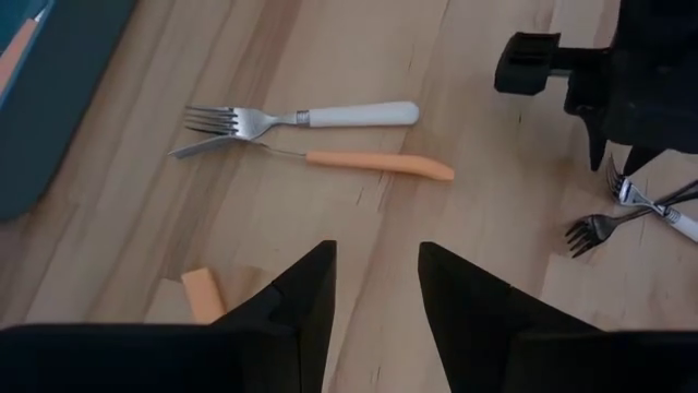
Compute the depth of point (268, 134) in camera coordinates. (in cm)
approximately 26.2 centimeters

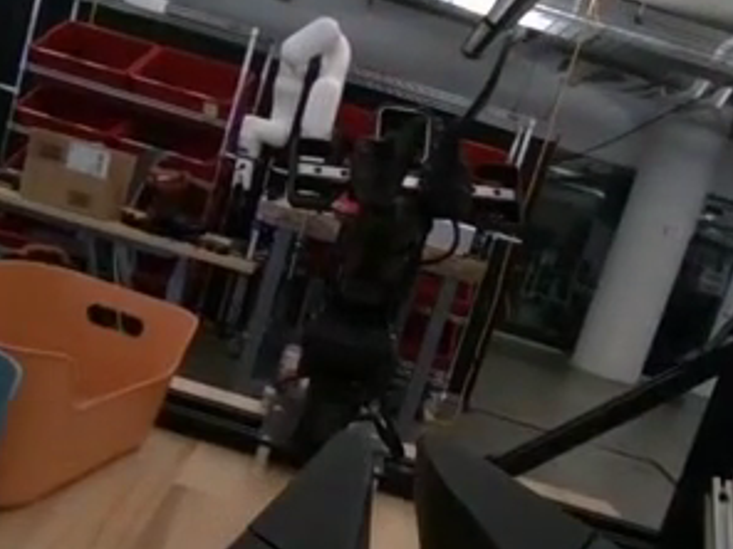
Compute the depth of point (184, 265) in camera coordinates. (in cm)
approximately 290.3 centimeters

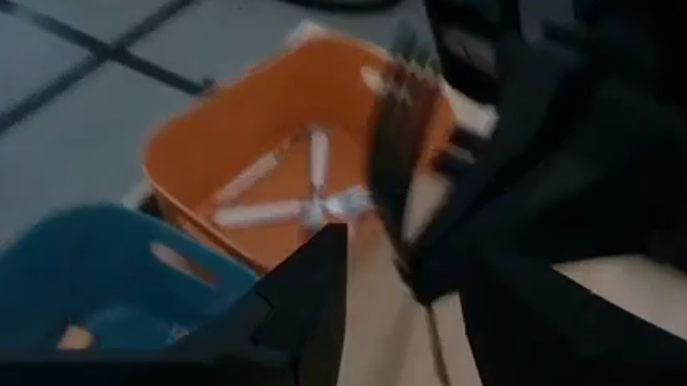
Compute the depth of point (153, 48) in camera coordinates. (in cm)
approximately 206.0 centimeters

